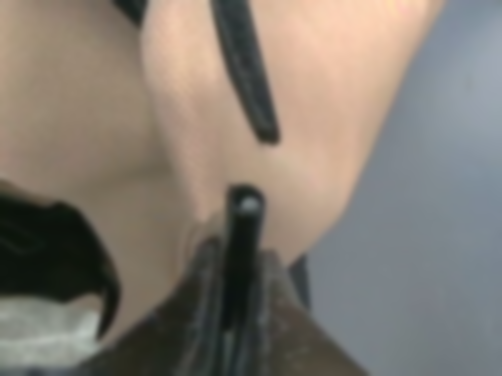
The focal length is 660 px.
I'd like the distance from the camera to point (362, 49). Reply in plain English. Roughly 21.0 cm from the viewpoint.
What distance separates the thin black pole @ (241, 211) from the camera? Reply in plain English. About 12.0 cm from the camera.
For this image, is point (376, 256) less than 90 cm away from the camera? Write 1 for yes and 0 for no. 1
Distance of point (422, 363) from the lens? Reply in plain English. It's roughly 53.8 cm from the lens.
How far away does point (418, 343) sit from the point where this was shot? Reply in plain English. Looks like 54.5 cm.
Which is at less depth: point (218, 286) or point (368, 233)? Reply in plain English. Going with point (218, 286).
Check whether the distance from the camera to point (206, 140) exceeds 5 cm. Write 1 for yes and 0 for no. 1
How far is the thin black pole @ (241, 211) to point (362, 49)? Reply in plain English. Around 10.9 cm, point to point.
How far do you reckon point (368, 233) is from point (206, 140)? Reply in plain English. My estimate is 46.2 cm.
